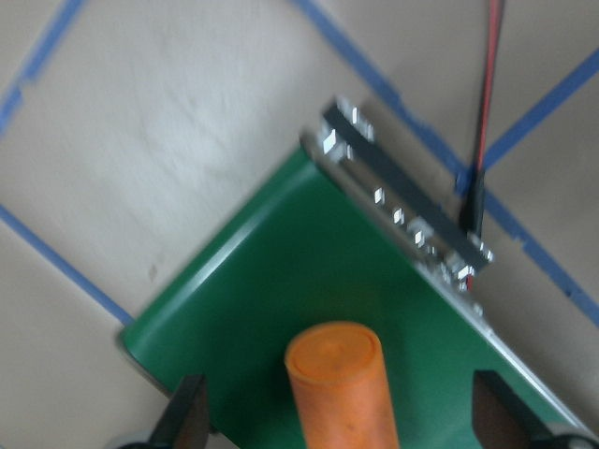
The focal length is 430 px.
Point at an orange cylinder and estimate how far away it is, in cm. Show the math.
Pixel: (333, 360)
Opposite edges: (294, 398), (386, 381)
Size in the image = √((386 − 294)² + (398 − 381)²) = 94 px
True size ≈ 4.6 cm
Distance = focal length × true size / size in the image = 430 × 4.6 / 94 = 21.0 cm
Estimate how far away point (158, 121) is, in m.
0.275
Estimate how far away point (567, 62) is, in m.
0.238
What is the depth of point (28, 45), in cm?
26.9
